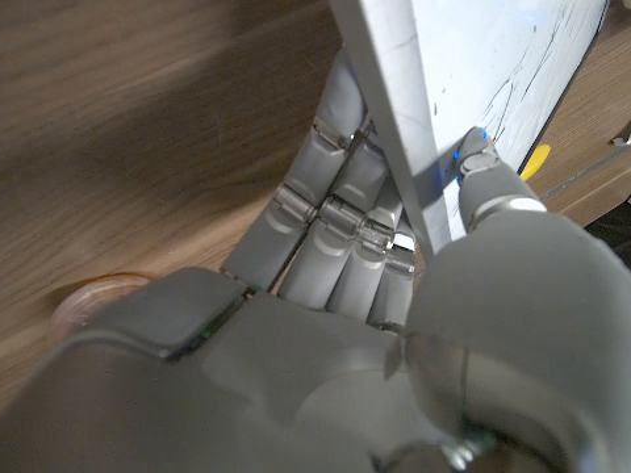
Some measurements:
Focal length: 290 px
Question: Point (x=216, y=231) or point (x=275, y=72): which one is farther away from the camera?
Answer: It's point (x=216, y=231).

Question: Using depth, how far is point (x=226, y=40) from point (x=59, y=21)? Use cm.
Answer: I get 7 centimeters.

Question: Tell me if point (x=59, y=21) is beyond 30 centimeters from the camera.
Answer: No.

Question: Please give distance of point (x=255, y=68) from point (x=325, y=53). Use cm.
Answer: About 4 centimeters, straight-line.

Question: Less than 35 centimeters between the lens and point (x=30, y=159)?
Answer: Yes.

Question: Distance of point (x=255, y=68) from the lens? Use cm.
Answer: 18 centimeters or so.

Question: Point (x=30, y=159) to point (x=275, y=72), how far? Use cm.
Answer: Looks like 14 centimeters.

